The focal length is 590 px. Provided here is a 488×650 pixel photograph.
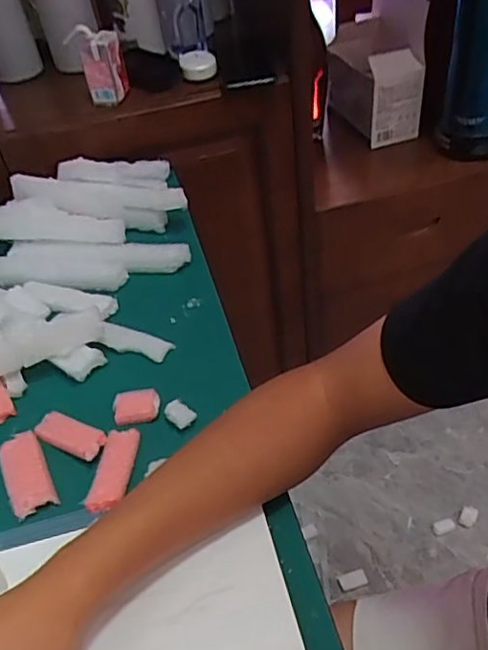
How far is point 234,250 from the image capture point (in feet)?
3.203

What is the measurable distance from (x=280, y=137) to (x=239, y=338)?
32.4 centimetres

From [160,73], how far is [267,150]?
0.554 ft

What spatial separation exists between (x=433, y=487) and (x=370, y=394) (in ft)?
2.889

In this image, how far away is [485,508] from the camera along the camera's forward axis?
1.137 m

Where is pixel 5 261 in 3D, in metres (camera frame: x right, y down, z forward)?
(-0.251, -0.061, 0.664)

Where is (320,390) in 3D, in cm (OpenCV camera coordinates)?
(5.5, 4.8, 41.8)

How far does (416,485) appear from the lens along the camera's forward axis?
1.184 meters

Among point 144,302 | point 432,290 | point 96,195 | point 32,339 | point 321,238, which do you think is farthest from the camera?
point 321,238

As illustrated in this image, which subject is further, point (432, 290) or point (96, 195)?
point (96, 195)

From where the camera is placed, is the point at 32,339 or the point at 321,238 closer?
the point at 32,339

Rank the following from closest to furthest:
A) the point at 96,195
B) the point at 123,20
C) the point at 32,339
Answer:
the point at 32,339 → the point at 96,195 → the point at 123,20

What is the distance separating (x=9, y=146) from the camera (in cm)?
79.6

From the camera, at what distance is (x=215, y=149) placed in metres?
0.874

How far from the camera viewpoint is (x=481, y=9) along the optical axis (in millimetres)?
882

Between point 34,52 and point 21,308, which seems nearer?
point 21,308

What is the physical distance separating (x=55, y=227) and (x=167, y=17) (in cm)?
41.1

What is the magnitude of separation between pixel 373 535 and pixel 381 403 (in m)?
0.823

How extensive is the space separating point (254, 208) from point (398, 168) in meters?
0.295

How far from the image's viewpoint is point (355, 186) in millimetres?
1028

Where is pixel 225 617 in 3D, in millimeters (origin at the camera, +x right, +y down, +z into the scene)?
(-12, 191, 359)

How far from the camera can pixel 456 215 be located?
1042 millimetres

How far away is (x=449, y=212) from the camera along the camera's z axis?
1036 millimetres
